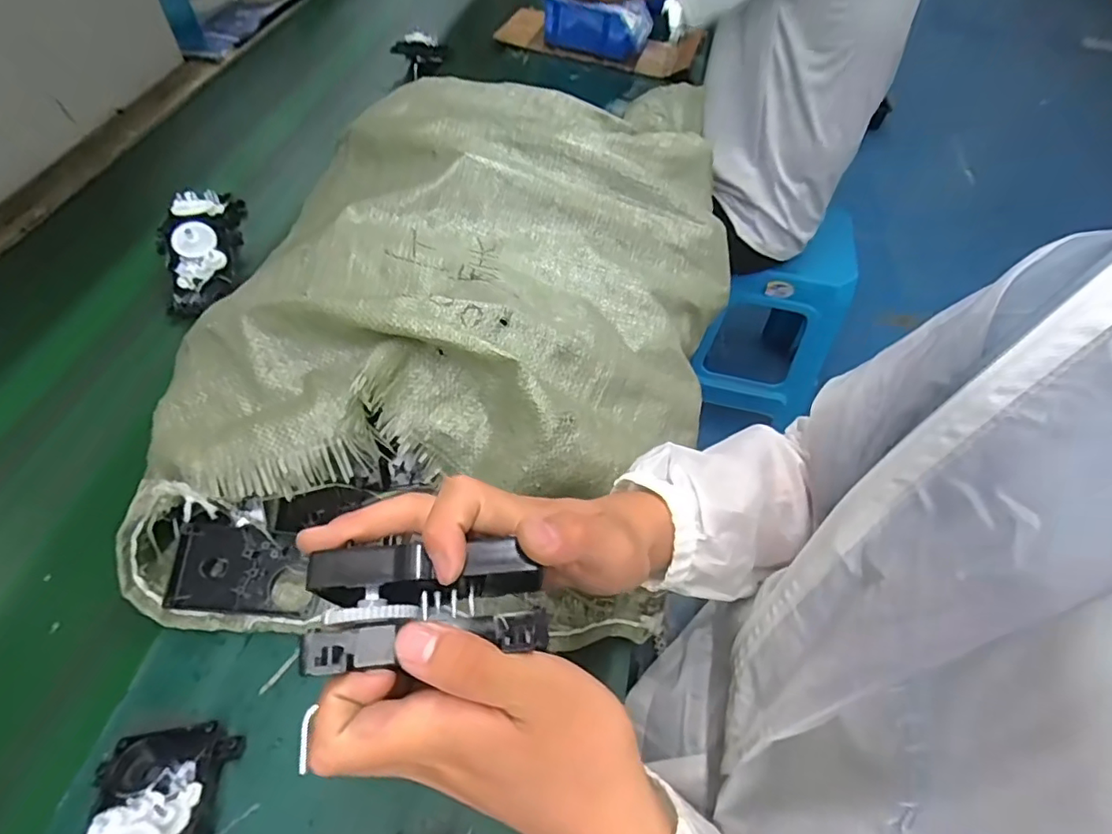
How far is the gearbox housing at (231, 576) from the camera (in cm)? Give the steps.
Endpoints: (166, 588), (317, 600)
Actual size ≈ 11.1 cm
Size in the image = √((317 - 166)² + (600 - 588)²) = 151 px
Focal length ≈ 570 px
Distance = focal length × actual size / size in the image = 570 × 11.1 / 151 = 41.9 cm
